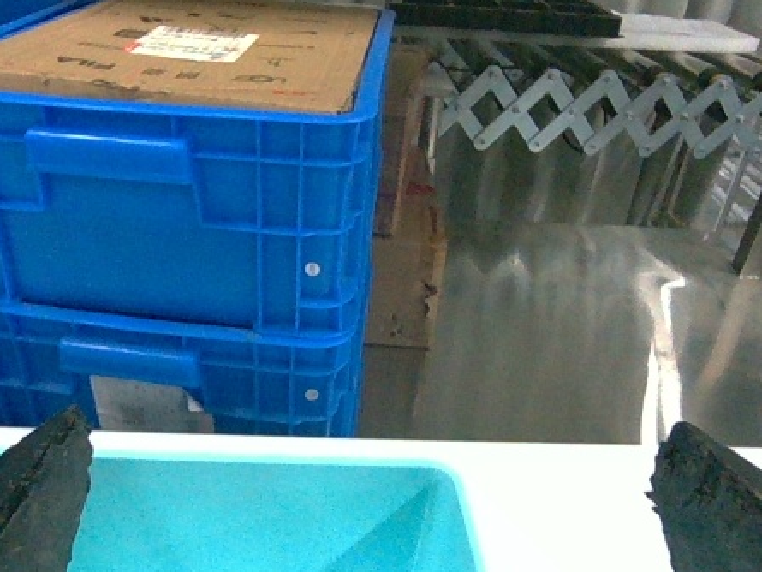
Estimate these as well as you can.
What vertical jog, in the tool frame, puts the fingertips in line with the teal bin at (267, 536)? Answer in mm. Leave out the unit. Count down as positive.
197

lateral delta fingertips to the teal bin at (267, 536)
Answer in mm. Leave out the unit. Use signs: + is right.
-32

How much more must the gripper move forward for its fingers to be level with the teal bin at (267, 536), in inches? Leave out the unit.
5.6

